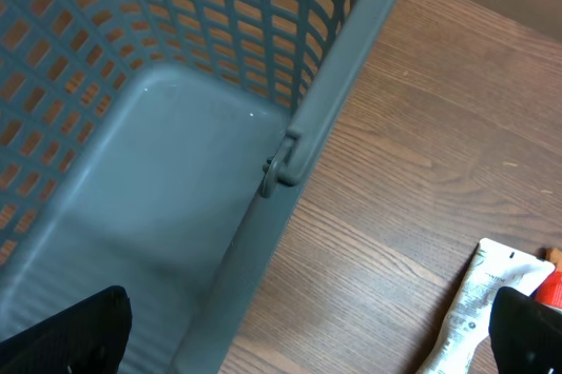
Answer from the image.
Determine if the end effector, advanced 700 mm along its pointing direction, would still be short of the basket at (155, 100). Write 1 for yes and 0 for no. 0
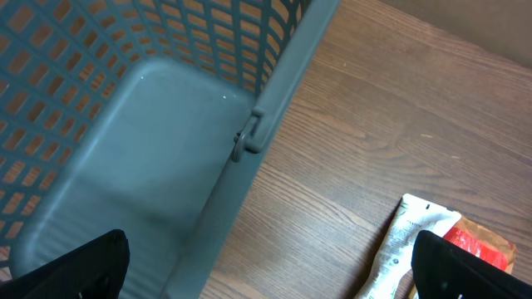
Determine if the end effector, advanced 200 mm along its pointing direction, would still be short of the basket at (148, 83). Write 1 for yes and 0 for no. 1
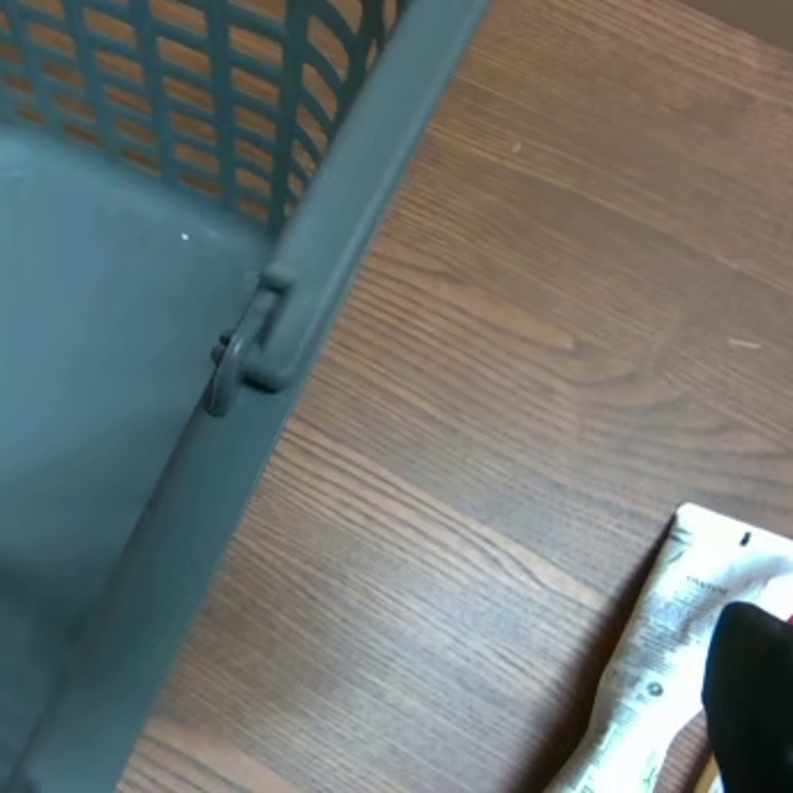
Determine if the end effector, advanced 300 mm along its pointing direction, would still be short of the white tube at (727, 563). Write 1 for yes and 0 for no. 0
